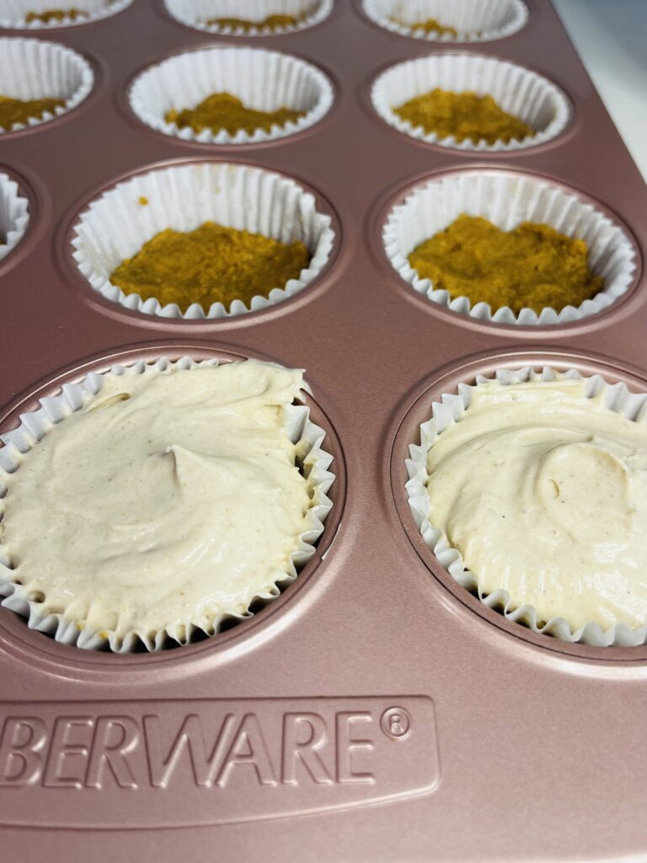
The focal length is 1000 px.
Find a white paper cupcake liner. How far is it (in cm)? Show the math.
Pixel: (188, 214)
Edges: (74, 235), (328, 217)
Size in the image = sqrt((328 - 74)^2 + (235 - 217)^2) = 255 px
Real size: about 6.7 cm
Distance from the camera = focal length * real size / size in the image = 1000 * 6.7 / 255 = 26.3 cm
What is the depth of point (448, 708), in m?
0.176
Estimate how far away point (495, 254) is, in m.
0.261
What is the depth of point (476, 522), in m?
0.195
